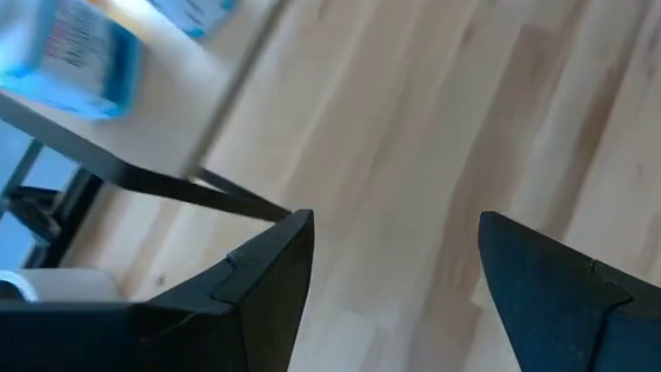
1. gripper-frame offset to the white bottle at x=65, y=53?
0.146 m left / 0.044 m up / 0.078 m forward.
